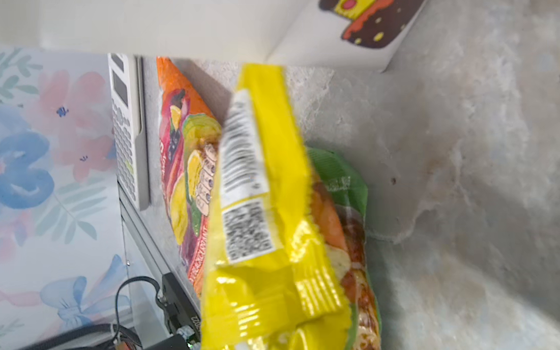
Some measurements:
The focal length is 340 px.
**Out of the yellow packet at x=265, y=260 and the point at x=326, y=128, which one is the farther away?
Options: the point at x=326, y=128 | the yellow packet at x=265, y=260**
the point at x=326, y=128

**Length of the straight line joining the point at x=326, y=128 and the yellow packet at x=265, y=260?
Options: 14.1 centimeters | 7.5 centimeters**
7.5 centimeters

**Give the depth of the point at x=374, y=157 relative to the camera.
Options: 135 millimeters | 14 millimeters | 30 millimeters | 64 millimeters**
135 millimeters

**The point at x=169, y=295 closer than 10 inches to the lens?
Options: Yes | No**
No

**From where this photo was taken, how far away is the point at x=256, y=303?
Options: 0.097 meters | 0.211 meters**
0.097 meters

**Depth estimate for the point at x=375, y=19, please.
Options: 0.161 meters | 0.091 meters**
0.091 meters

